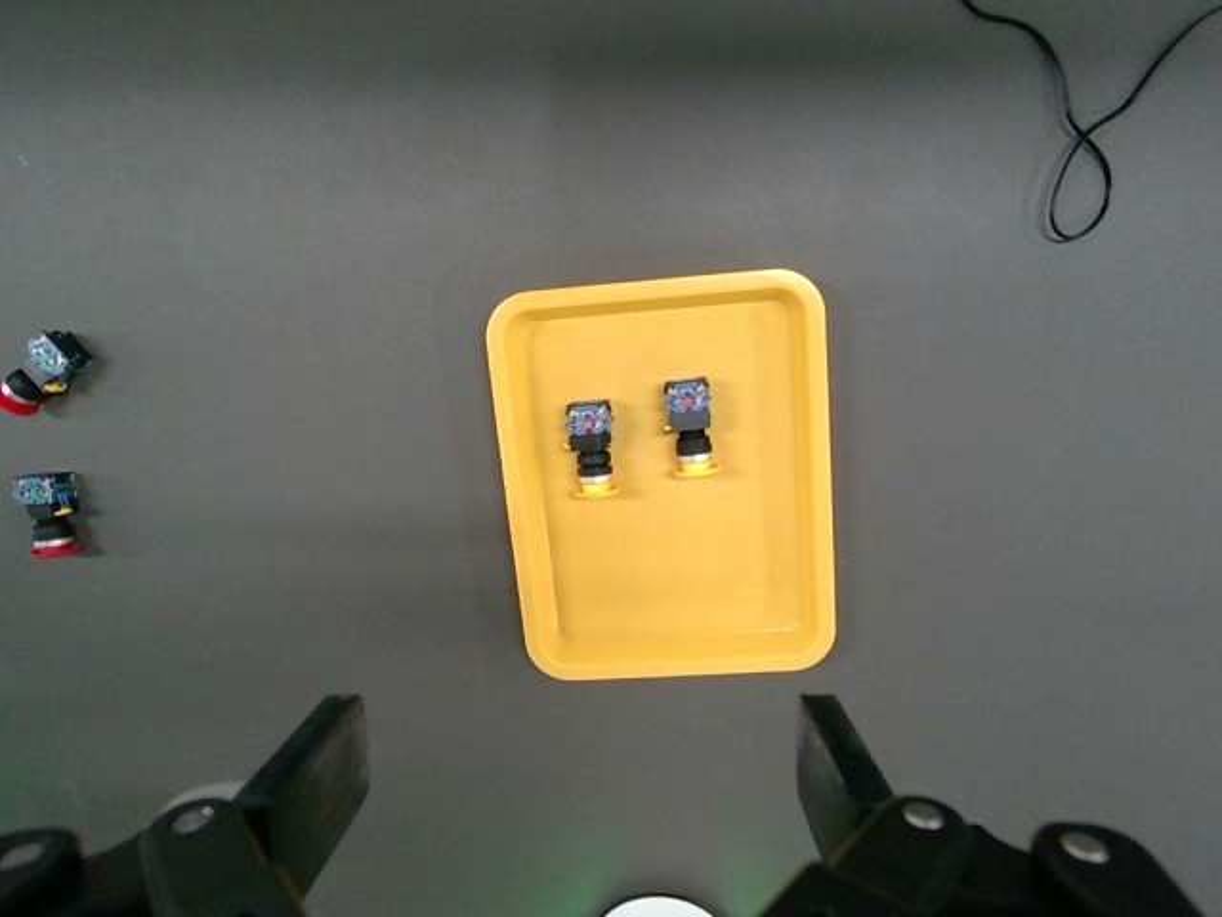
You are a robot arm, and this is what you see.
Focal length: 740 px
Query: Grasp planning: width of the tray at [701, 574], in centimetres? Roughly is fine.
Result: Probably around 26 centimetres.
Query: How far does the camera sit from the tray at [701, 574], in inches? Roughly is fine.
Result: 25 inches from the camera.
